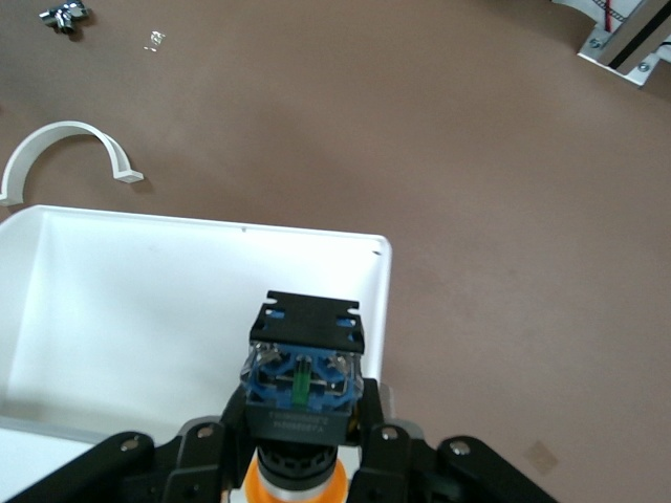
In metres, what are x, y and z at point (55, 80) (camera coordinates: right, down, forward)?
(-0.394, -0.241, 0.559)

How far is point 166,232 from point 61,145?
0.395m

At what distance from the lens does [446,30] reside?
501mm

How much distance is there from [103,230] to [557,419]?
470 mm

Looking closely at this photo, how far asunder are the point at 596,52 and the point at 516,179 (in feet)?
0.583

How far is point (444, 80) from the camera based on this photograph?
0.493 metres

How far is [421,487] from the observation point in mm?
105

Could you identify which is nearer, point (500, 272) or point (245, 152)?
point (500, 272)

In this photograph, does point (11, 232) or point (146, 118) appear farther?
point (146, 118)

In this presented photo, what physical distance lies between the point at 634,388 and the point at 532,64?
384 mm

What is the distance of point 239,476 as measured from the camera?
12.6cm

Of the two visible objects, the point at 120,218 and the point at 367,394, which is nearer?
the point at 367,394

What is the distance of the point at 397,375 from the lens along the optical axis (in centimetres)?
45.7

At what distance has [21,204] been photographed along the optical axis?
0.544 meters

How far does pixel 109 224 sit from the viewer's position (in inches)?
11.15

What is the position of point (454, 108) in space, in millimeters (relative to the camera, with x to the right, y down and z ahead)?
(140, -175, 488)

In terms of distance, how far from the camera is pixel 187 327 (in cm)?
28.5

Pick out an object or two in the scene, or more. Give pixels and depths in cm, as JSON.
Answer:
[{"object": "drawer", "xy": [158, 304], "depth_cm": 28.6}, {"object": "yellow button", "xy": [303, 367], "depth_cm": 12.4}]
